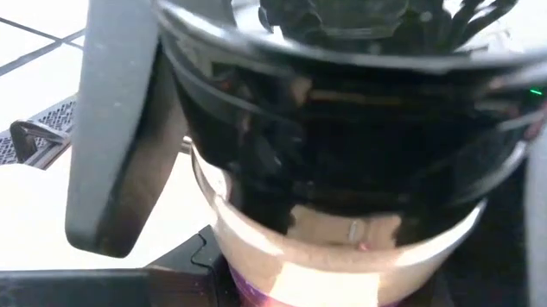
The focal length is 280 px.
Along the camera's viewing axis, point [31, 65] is 1.84 m out.
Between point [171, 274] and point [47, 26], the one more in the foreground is point [171, 274].
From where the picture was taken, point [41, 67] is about 1.87 m away.
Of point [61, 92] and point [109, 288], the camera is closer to point [109, 288].
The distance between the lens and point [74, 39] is 2.24 m.
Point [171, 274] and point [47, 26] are 3.00 m apart.
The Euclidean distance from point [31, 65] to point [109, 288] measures 2.47 m.
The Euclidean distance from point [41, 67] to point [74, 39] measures 0.51 m.
